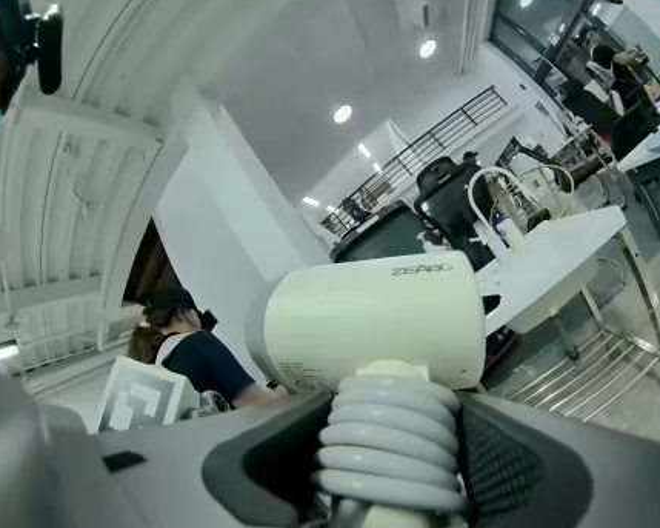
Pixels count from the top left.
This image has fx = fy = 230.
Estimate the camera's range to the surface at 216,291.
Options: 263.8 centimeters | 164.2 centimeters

164.2 centimeters

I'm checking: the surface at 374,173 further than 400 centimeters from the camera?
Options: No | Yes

Yes

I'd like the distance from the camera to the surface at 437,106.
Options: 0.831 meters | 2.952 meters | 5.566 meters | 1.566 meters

5.566 meters

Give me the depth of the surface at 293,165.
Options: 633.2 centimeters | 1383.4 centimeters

633.2 centimeters

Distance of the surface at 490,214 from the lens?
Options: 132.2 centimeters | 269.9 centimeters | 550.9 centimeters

132.2 centimeters

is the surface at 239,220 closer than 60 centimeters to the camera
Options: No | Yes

No

